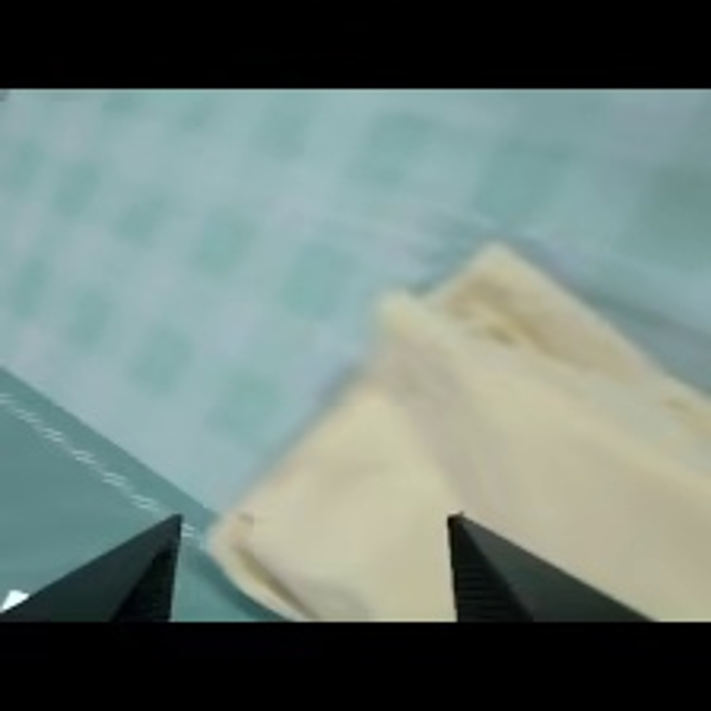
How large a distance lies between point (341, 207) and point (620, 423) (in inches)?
6.89

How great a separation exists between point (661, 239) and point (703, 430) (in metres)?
0.078

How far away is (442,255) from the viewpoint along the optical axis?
344mm

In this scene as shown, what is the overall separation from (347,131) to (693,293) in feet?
0.617

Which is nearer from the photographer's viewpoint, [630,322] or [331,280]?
[630,322]

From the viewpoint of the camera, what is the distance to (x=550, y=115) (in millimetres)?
324

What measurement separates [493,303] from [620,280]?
0.052 meters

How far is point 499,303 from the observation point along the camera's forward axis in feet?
1.046

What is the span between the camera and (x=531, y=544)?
0.305 metres

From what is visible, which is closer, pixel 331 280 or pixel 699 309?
pixel 699 309

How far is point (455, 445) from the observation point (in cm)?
32.6

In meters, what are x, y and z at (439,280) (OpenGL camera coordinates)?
(0.062, 0.055, -0.344)

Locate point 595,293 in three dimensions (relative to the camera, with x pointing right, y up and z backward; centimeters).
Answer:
(12.0, 4.3, -30.6)

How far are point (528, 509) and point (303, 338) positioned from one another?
14.3 centimetres

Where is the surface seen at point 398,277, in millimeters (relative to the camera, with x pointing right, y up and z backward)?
(44, 58, -355)

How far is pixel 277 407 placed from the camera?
0.382 m

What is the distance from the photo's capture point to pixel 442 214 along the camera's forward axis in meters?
0.346

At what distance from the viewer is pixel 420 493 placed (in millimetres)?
330

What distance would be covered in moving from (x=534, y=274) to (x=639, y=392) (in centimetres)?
6.6

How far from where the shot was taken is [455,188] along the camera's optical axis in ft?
1.130
